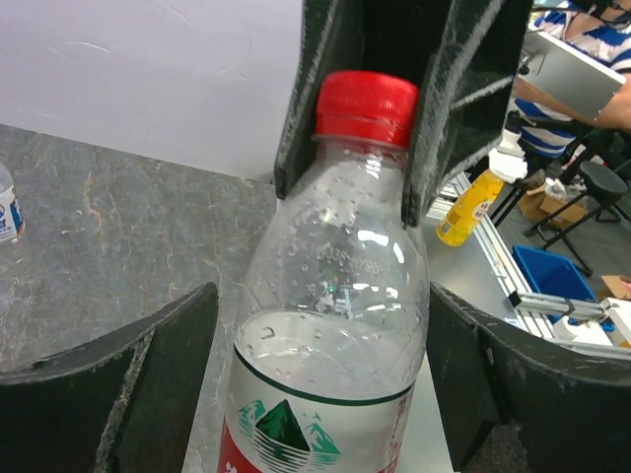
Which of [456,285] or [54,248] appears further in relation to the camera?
[456,285]

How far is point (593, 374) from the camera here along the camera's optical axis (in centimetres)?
6.0

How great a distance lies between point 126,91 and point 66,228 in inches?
11.43

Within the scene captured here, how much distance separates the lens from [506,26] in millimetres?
135

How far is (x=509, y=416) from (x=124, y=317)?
1.740ft

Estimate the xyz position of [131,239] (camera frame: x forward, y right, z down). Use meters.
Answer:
(0.602, -0.297, 0.003)

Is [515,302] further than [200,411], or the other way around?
[515,302]

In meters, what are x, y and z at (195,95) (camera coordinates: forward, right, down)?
(0.727, -0.238, -0.270)

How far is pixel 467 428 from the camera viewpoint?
0.316ft

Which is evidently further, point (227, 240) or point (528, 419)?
point (227, 240)

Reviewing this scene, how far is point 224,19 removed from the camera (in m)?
0.645

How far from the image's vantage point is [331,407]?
10.2 cm

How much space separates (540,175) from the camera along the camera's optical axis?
1774 millimetres

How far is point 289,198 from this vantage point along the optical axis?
0.387 feet

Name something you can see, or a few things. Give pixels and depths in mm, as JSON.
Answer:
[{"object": "green mountain label", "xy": [315, 403], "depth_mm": 102}]

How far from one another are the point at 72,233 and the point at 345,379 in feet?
1.990

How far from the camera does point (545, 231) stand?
2860 millimetres

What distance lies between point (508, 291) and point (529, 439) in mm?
852
